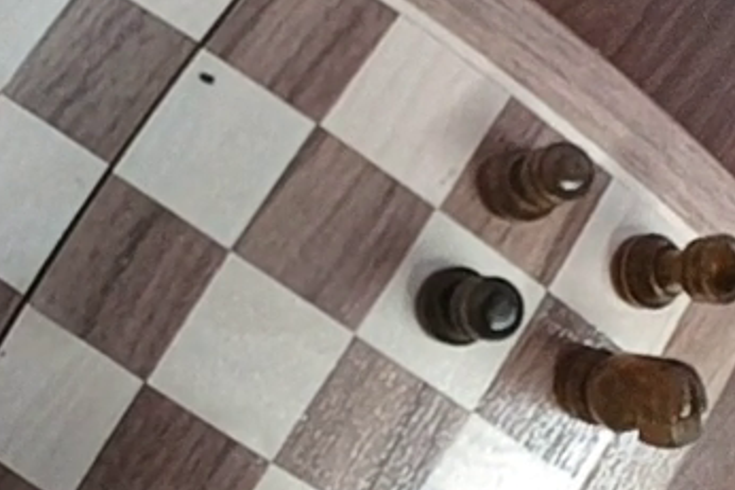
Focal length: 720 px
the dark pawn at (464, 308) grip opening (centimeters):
1.3
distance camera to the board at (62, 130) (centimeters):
13.3
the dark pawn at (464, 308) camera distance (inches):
4.8
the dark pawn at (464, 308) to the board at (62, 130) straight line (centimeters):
8.5
